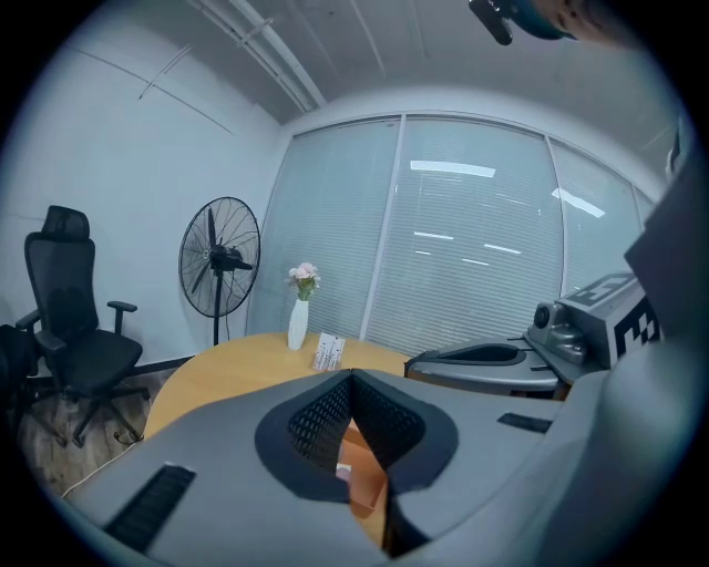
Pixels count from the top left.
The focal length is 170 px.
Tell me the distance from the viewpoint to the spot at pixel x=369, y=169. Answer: Approx. 104.7 cm
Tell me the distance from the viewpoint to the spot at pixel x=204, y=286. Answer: Approx. 93.4 cm
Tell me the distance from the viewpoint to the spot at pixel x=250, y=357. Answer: Approx. 52.0 cm
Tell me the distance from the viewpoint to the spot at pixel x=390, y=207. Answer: Approx. 97.6 cm
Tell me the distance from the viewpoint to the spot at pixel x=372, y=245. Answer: Approx. 101.2 cm
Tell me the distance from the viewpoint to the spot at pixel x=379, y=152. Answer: Approx. 102.5 cm
